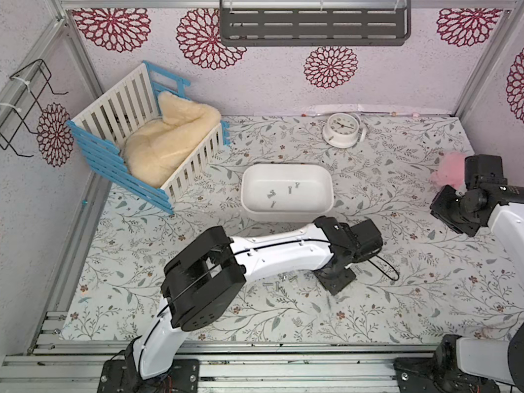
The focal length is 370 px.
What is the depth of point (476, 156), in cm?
69.1
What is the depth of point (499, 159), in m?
0.67
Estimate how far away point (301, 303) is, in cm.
85.3
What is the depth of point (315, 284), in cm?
88.0
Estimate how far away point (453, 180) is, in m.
0.97
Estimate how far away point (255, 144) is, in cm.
117.1
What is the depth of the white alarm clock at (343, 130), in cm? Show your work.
Actual size ≈ 13.7 cm
Endpoints: (321, 130), (365, 130)
Apparent size = 365 - 321 = 44 px
Depth = focal length · actual size / apparent size = 370 · 13.7 / 44 = 115.2 cm
